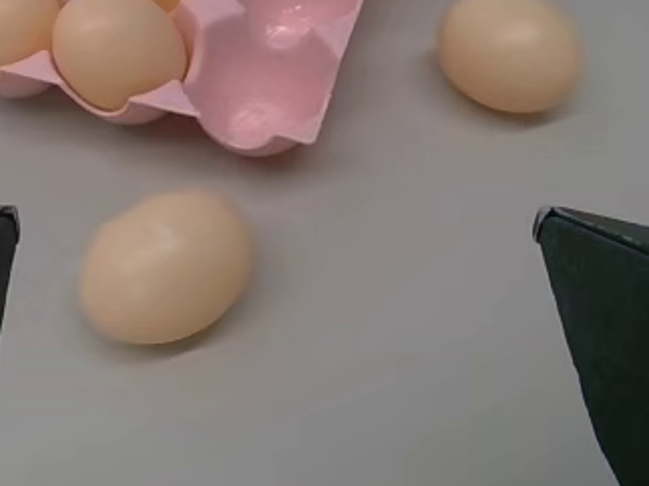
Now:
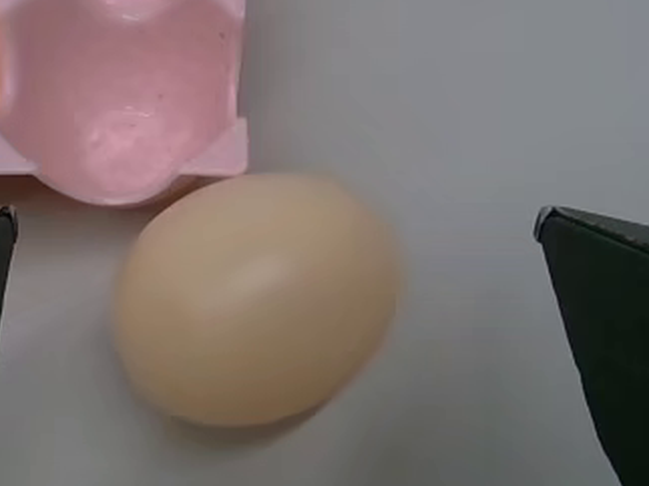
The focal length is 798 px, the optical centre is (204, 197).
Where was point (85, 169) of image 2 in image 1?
[226, 124]
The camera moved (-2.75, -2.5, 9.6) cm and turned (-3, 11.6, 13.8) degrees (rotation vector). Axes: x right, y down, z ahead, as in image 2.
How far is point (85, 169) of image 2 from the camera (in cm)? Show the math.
In image 1: (226, 124)
Lens distortion: small
With the camera's turn undone = (226, 124) rotated by (3, -11.6, -13.8) degrees = (40, 97)
Parallax in y = 97 − 169 = -72 px
Pixels from centre = 97 − 197 = -100 px
Depth = (focal length × move down − pixels from centre × move ahead) / parallax = (798 × (-2.5) − (-100) × 9.6) / (-72) = (-1995 − (-960)) / (-72) = -1035 / (-72) = 14.4 cm
